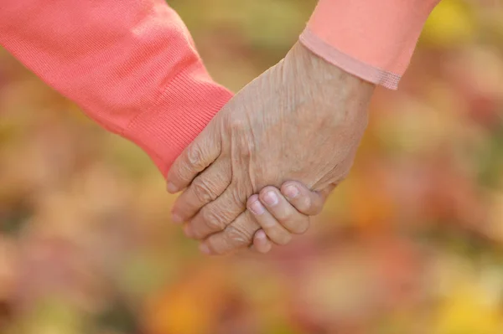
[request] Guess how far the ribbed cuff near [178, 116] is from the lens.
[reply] 72.0 centimeters
